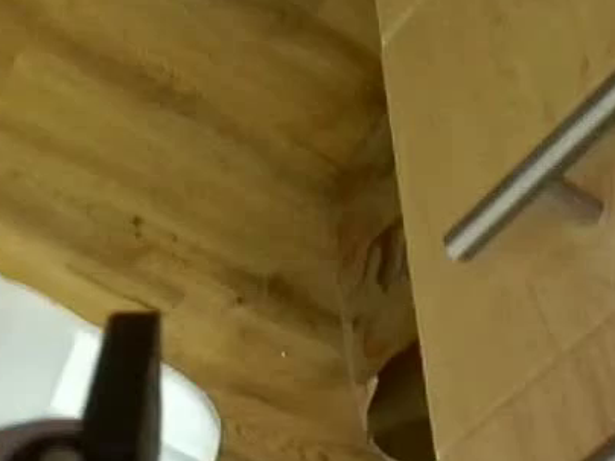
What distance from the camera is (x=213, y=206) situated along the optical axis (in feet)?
3.925

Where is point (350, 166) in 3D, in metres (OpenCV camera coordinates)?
(0.044, -0.066, 1.158)

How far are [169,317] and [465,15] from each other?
83.4 cm

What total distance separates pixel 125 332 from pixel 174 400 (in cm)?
121.7

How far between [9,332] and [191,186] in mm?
266

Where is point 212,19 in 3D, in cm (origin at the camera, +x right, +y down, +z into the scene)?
(-9.0, -19.9, 104.4)

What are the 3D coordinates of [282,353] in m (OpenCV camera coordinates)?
(-0.031, 0.148, 1.337)

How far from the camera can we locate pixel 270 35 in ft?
3.465

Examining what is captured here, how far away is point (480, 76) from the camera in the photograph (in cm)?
48.9

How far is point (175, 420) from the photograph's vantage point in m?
1.359

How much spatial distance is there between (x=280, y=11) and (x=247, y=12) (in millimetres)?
31

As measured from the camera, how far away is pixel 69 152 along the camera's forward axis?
3.771 ft

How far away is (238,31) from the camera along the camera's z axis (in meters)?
1.054

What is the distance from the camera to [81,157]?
1152mm

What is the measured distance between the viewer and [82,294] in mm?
1285

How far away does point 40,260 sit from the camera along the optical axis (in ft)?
4.098
